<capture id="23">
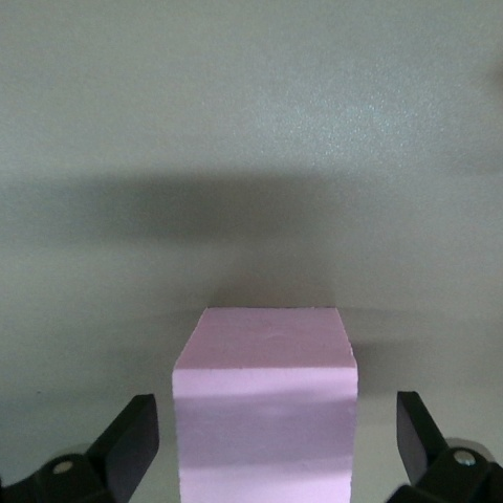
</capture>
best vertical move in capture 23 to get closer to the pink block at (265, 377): up
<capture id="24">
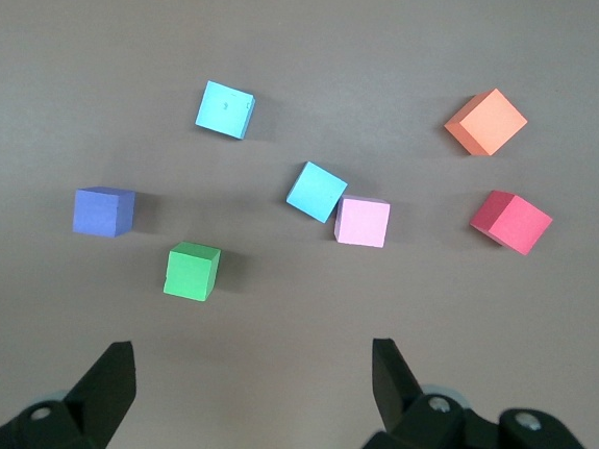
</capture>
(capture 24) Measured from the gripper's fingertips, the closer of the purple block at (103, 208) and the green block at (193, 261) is the green block.
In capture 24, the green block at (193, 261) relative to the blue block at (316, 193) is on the left.
